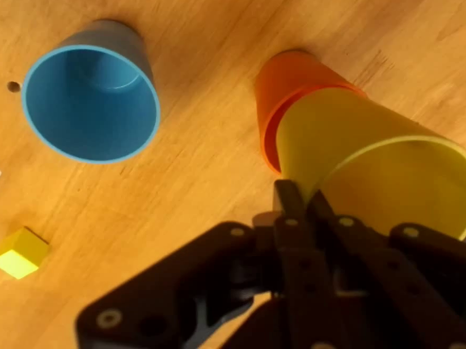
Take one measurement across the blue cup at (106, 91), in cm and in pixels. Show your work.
True size: about 7.7 cm
Opposite edges: (26, 115), (152, 78)
Apparent size = sqrt((152 - 26)^2 + (115 - 78)^2) = 131 px
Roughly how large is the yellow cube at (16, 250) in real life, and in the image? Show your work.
True size: about 4.3 cm
Opposite edges: (3, 241), (39, 265)
Apparent size = sqrt((39 - 3)^2 + (265 - 241)^2) = 43 px
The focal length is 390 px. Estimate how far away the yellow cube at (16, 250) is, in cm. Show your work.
Distance from the camera = focal length * true size / apparent size = 390 * 4.3 / 43 = 39.0 cm
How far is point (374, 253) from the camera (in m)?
0.102
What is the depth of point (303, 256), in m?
0.101
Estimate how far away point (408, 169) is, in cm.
19.7
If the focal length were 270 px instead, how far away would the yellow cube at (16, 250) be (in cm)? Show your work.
Distance from the camera = focal length * true size / apparent size = 270 * 4.3 / 43 = 27.0 cm
